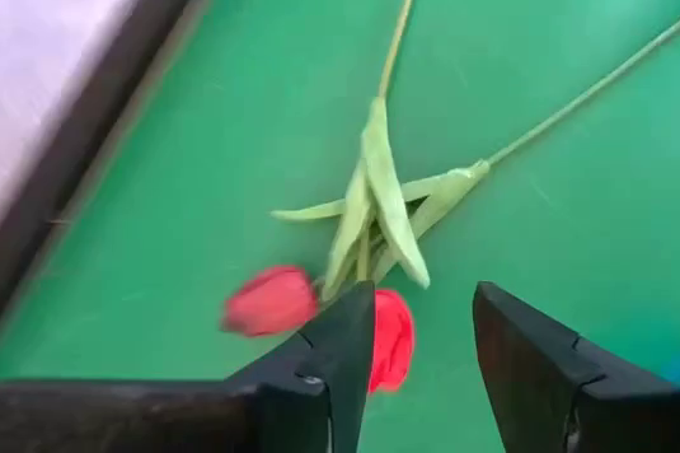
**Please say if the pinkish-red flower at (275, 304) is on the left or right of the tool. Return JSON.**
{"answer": "left"}

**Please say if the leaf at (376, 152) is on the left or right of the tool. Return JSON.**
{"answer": "left"}

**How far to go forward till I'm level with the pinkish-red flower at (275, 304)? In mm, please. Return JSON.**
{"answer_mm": 77}

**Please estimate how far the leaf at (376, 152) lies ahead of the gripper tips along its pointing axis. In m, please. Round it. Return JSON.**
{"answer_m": 0.12}

